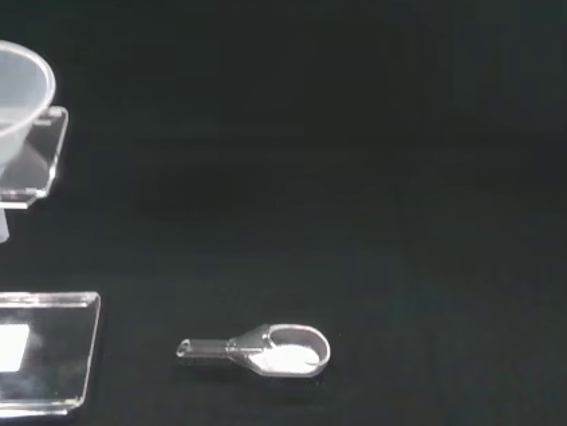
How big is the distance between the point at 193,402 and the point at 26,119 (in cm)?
23.5

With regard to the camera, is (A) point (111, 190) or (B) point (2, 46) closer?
(B) point (2, 46)

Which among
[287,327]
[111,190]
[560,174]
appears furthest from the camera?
[560,174]

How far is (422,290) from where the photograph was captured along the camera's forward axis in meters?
0.642

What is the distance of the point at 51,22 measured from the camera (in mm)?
900

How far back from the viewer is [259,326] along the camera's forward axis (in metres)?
0.608

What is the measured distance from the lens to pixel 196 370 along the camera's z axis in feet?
1.897

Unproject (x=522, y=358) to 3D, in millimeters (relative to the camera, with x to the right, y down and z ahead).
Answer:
(174, 106, 599)

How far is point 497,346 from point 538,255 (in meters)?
0.108

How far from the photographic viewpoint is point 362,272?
65.2 centimetres

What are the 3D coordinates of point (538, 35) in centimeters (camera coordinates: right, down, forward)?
(29.4, -20.6, 93.4)

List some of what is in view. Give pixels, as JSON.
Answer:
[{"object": "small clear scoop", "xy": [262, 354]}]

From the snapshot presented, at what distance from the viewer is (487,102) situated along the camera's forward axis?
833 millimetres

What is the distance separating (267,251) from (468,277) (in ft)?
0.533

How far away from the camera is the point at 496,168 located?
0.755 meters

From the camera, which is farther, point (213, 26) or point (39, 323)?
point (213, 26)

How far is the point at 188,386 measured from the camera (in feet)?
1.866
